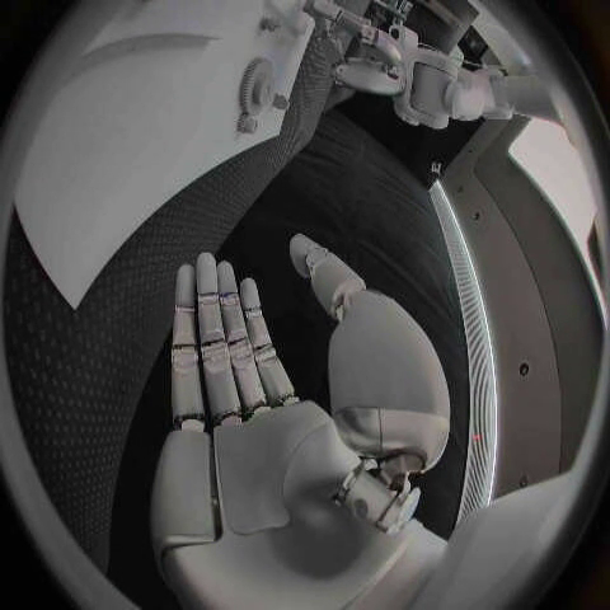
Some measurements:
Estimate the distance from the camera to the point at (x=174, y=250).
168 millimetres
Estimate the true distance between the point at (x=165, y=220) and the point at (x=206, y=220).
85 millimetres
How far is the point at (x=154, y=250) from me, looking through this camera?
132 millimetres
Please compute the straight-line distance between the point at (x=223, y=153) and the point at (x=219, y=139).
21 millimetres
